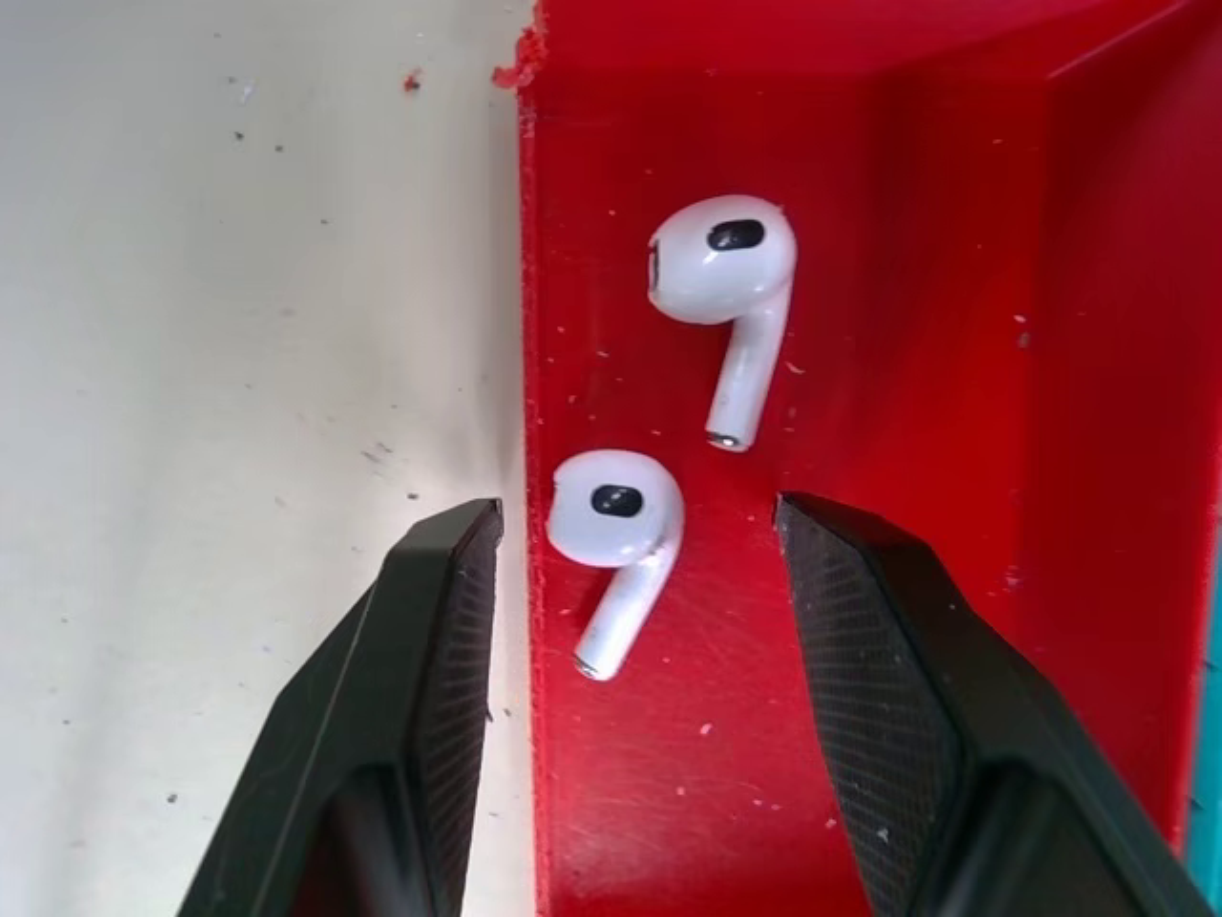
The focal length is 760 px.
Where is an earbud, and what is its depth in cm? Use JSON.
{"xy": [722, 256], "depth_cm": 9.8}
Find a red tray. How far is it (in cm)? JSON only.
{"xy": [995, 172], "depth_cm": 10.9}
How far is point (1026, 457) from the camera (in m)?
0.118
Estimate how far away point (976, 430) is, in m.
0.117
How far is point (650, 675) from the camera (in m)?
0.123
